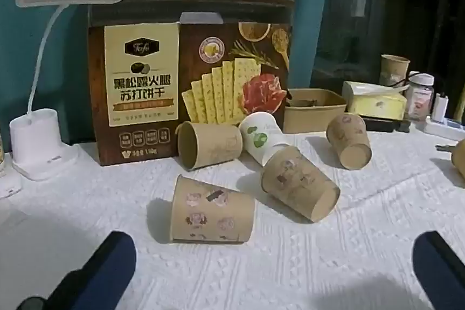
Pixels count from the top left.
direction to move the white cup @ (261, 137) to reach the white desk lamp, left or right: left
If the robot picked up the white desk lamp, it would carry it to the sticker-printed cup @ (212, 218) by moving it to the right in the frame.
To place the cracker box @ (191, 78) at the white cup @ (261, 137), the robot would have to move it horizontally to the right in the image.
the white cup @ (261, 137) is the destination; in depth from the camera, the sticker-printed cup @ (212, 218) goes farther
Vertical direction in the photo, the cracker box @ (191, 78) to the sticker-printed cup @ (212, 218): down.
